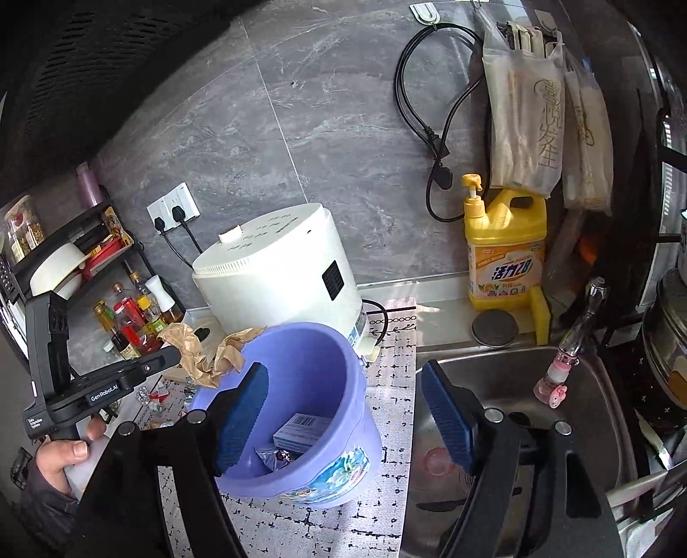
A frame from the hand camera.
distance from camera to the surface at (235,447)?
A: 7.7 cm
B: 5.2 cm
A

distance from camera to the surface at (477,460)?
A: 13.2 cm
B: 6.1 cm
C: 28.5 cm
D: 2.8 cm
B

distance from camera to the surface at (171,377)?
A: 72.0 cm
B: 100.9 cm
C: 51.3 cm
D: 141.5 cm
C

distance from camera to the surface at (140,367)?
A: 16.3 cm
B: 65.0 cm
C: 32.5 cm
A

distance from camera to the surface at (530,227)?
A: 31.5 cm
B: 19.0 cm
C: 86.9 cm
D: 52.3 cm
A

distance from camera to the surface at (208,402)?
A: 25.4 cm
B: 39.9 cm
A

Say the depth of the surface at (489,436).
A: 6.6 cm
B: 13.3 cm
A

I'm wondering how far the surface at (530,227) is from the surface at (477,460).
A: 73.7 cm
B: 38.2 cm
B

